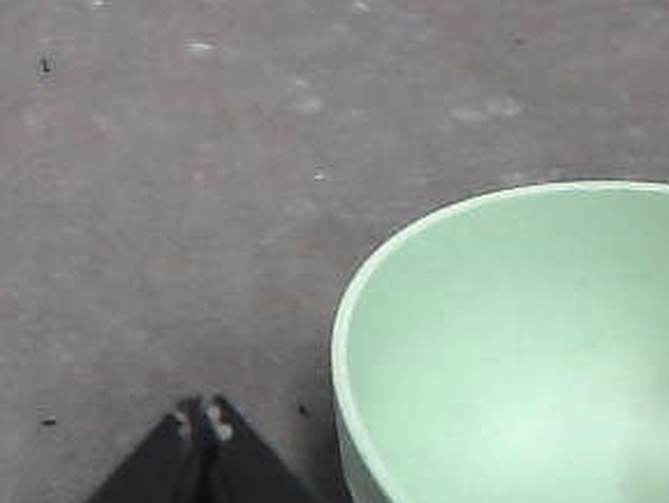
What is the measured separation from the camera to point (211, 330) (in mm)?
336

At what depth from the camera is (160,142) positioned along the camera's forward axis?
439 mm

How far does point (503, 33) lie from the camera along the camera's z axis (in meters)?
0.555

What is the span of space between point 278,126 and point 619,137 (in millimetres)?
144

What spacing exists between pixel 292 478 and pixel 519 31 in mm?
482

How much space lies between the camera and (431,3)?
59.0 cm

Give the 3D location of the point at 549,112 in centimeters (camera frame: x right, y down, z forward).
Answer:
(9.5, -6.2, 48.2)

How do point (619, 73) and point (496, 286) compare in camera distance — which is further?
point (619, 73)

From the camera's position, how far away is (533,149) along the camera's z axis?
452 millimetres

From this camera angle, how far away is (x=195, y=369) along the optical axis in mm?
320

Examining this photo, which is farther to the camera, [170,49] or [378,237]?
[170,49]

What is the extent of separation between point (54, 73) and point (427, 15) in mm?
205

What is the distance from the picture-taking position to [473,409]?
270mm

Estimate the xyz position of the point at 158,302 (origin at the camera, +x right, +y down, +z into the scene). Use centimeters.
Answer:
(-5.8, 1.7, 34.7)

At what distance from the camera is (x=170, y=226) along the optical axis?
0.385 metres

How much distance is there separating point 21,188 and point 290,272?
116 mm

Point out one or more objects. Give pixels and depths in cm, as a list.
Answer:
- green bowl (649, 439): 28.2 cm

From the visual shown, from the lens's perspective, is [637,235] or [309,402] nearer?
[637,235]
